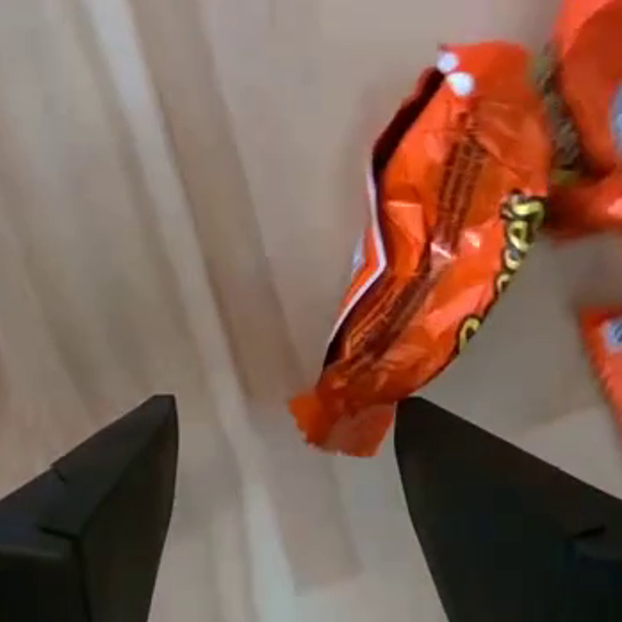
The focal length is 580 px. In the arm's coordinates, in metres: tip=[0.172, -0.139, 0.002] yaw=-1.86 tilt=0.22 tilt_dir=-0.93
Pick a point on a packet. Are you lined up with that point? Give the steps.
Packet: at (460, 152)
Spot straight below the gripper: (294, 426)
Offset right in the image ≈ 0.025 m
Offset up in the image ≈ 0.049 m
Image right, in the arm's axes = (cos(yaw), sin(yaw)) = (cos(-1.86), sin(-1.86)) = (-0.285, -0.958)
Image up, in the arm's axes = (-sin(yaw), cos(yaw)) = (0.958, -0.285)
Move = offset right × image right + offset up × image up = 0.025 × (-0.285, -0.958) + 0.049 × (0.958, -0.285) = (0.040, -0.038) m
Target = tip + move = (0.172, -0.139) + (0.040, -0.038) = (0.212, -0.177) m
Distance to move = √(0.040² + (-0.038)²) = 0.055 m
Lined up (within 0.02 m)? 0.055 ≥ 0.02, so no
